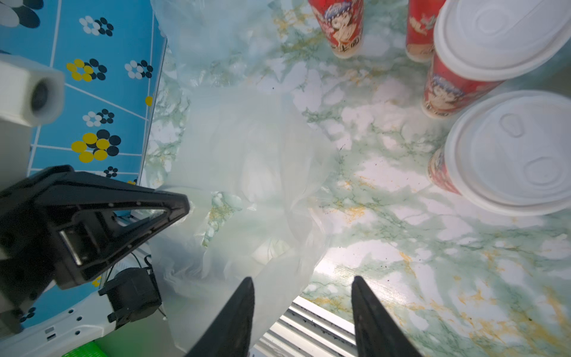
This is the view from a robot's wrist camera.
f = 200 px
Need depth of the white-lidded red paper cup seen at column 498, row 39 from the camera.
a. 110.3 cm
b. 57.2 cm
c. 29.6 cm
d. 15.3 cm
d
How far above or below the gripper's pointing line does the white-lidded red paper cup seen at column 498, row 39 sit in the in-hand camera?
a. down by 10.7 cm
b. up by 10.7 cm
b
For the white-lidded red paper cup seen at column 498, row 39, what's the left/right correction for the gripper?
a. left by 15.4 cm
b. right by 15.4 cm
b
